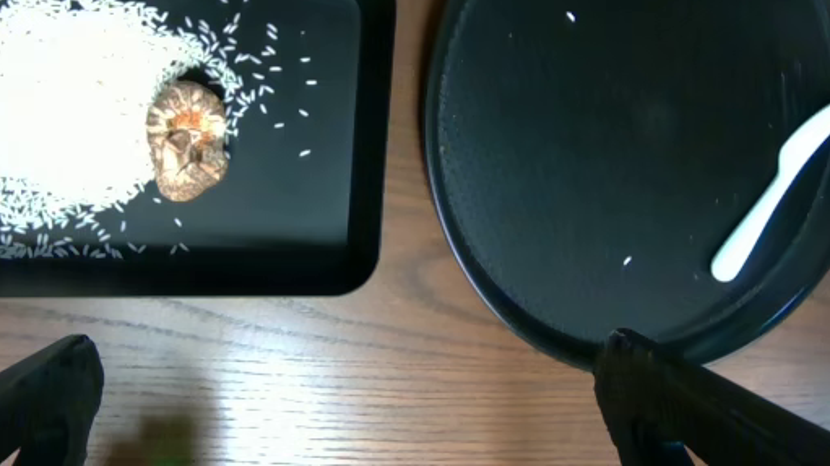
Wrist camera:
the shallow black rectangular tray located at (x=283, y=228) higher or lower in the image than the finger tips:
higher
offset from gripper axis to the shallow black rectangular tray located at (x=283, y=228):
4.1 cm to the left / 10.0 cm down
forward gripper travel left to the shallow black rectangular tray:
20.5 cm
